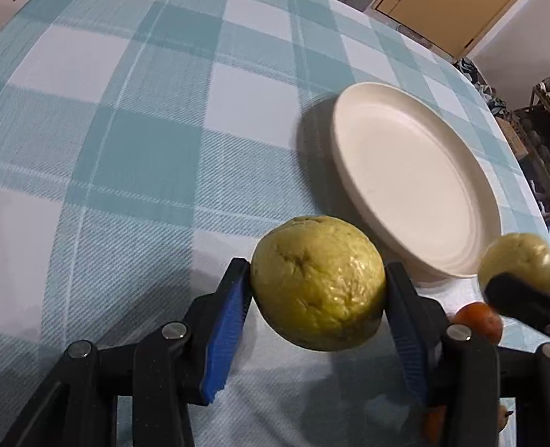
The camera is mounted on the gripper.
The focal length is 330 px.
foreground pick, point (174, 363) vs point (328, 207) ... Point (174, 363).
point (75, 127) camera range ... 18.7cm.
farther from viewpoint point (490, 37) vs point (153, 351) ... Point (490, 37).
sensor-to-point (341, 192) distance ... 26.1cm.
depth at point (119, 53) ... 23.0cm.
